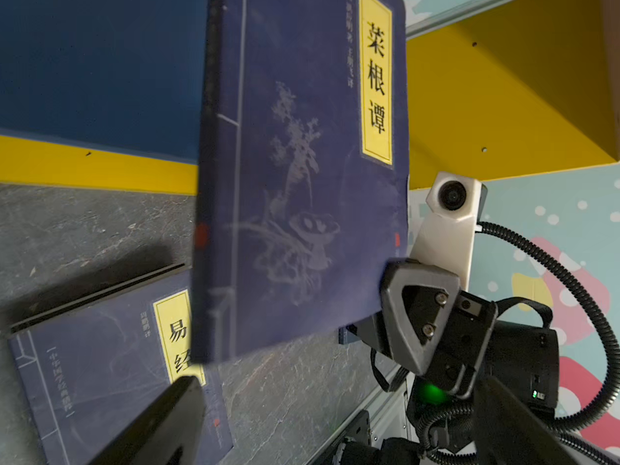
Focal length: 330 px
1. Looking at this photo, what's the depth of the spot at (373, 88)?
I'd say 6.6 inches.
2. Please determine how far apart the spot at (65, 56) and the spot at (392, 206) are.
6.9 inches or so.
3. For the spot at (311, 166) and the spot at (65, 56), which is farther from the camera?
The spot at (65, 56) is further.
4. Tell me how much more distant the spot at (119, 217) is than the spot at (367, 14).
About 5.9 inches.
5. Give me the depth of the spot at (106, 81).
It's roughly 6.8 inches from the lens.
6. Where along the depth axis is the spot at (392, 206), counting from the camera?
I'd estimate 7.2 inches.
